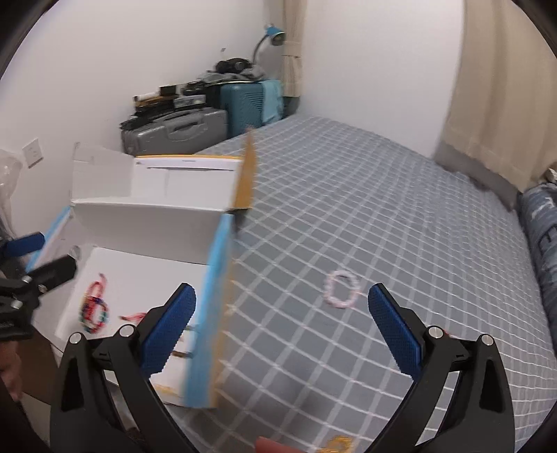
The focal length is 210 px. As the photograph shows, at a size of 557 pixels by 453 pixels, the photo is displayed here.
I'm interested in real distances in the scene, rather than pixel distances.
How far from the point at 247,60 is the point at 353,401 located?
129.8cm

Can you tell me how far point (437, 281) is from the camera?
0.379 m

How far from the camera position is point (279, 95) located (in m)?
1.013

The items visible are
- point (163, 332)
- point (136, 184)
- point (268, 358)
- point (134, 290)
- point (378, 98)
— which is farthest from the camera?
point (378, 98)

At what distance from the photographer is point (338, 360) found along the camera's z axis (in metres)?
0.249

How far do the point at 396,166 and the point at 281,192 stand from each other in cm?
56.7

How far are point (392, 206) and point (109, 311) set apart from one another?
29.28 inches

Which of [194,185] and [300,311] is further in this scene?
[194,185]

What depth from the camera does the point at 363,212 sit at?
0.554 metres

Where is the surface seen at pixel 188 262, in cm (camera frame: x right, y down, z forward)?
(-16.7, 6.1, 34.5)

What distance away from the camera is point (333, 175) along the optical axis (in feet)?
2.311

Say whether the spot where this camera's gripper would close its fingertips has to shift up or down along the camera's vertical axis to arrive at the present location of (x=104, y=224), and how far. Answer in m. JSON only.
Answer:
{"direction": "up", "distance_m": 0.041}

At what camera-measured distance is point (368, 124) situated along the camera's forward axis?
1005 millimetres

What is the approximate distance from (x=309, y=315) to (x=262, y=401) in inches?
5.79

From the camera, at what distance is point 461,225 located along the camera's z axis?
57.1cm

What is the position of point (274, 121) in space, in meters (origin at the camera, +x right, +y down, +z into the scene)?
(-0.056, -0.593, 1.100)

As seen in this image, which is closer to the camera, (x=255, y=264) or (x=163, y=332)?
(x=163, y=332)

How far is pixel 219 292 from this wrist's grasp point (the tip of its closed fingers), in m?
0.134

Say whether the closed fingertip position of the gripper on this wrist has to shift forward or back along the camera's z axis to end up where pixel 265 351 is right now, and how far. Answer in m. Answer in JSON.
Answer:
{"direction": "forward", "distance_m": 0.123}

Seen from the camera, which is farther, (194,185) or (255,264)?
(194,185)

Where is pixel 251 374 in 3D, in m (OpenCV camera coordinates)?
(-0.042, 0.188, 0.225)

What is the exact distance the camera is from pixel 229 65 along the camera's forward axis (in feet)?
2.649

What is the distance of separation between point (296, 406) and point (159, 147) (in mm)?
831

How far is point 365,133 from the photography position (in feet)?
3.249

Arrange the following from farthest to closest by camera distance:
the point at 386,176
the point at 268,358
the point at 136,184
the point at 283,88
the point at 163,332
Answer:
the point at 283,88, the point at 386,176, the point at 136,184, the point at 268,358, the point at 163,332

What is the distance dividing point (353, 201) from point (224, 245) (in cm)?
44.4

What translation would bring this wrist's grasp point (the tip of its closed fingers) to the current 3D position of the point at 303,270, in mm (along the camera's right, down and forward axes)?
(32, 39, 241)
